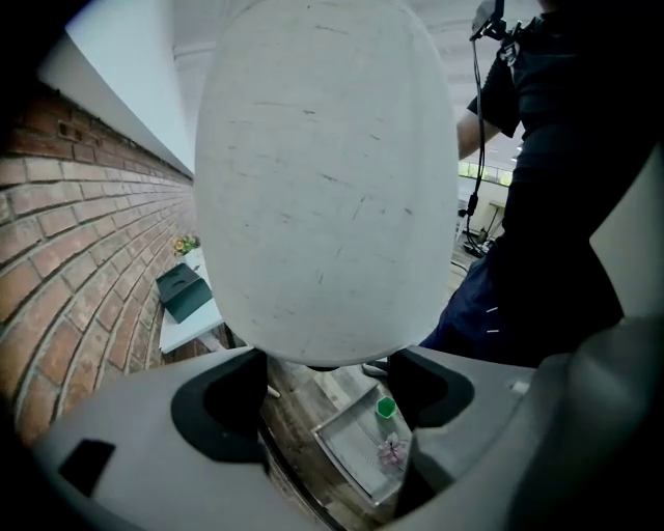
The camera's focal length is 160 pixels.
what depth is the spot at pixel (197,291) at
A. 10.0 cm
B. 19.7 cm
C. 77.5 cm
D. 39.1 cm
D. 39.1 cm
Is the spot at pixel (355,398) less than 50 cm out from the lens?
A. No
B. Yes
A. No
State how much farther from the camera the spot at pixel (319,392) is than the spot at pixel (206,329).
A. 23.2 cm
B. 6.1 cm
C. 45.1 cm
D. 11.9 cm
C. 45.1 cm
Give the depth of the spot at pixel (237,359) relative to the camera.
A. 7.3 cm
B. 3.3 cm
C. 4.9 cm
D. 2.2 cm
A. 7.3 cm
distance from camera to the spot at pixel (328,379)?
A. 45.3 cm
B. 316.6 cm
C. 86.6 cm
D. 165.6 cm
C. 86.6 cm
